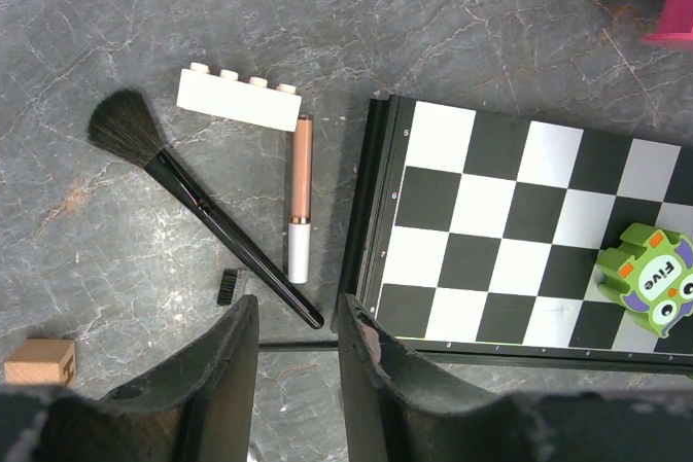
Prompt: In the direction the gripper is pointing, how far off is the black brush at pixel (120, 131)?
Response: 0.125 metres

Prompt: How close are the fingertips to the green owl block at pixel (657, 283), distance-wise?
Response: 0.259 metres

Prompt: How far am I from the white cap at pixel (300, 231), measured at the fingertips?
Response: 0.132 metres

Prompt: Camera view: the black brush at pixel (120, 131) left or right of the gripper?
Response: left

